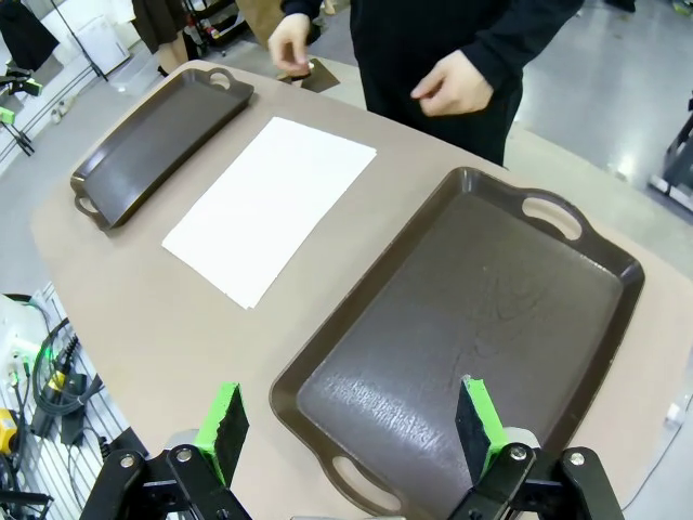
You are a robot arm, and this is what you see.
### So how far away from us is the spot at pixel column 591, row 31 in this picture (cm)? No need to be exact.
About 175 centimetres

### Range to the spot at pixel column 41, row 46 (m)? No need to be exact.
About 2.07 metres

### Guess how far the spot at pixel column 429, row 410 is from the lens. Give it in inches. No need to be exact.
About 15 inches

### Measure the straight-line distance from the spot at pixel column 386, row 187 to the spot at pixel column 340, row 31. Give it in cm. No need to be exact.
About 233 centimetres

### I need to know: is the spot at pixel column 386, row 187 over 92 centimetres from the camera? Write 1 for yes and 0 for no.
0

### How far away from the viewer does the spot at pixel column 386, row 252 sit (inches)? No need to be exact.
About 18 inches

